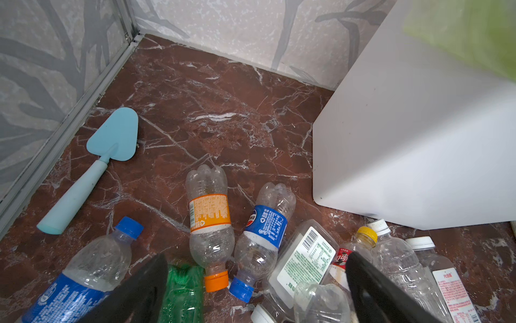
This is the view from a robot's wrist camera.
Prompt: If the hand sits mid-frame, which side of it, right or left, has less room to spare because of the light-blue trowel?
Response: left

Prompt: If the gripper swept sideways toward the light-blue trowel, which of its sides, left or right, would the gripper reach first, as seen from the camera?
Response: right

Prompt: In the camera's view, shifting the gripper which way, right or left, would narrow the sideways gap to the green bottle at (183, 297)?
Response: left

Prompt: If the items were numbered upward starting from the bottom of the picture, which of the green bottle at (183, 297) or the light-blue trowel gets the larger number?
Response: the light-blue trowel

